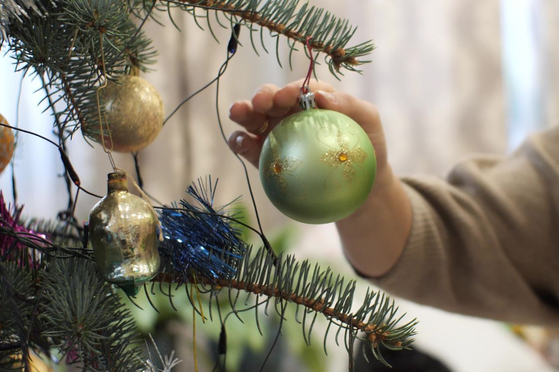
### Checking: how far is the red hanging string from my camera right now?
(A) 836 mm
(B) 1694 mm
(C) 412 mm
(C) 412 mm

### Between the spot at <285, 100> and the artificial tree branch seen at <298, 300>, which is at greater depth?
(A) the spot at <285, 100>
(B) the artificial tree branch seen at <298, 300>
(A) the spot at <285, 100>

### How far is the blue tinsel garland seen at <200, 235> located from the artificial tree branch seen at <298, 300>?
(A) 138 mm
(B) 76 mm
(B) 76 mm

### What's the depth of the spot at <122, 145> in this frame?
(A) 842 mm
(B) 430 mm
(B) 430 mm

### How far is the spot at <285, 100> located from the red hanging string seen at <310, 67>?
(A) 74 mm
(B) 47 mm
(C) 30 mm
(A) 74 mm

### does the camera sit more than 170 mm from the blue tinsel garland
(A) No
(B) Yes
(B) Yes

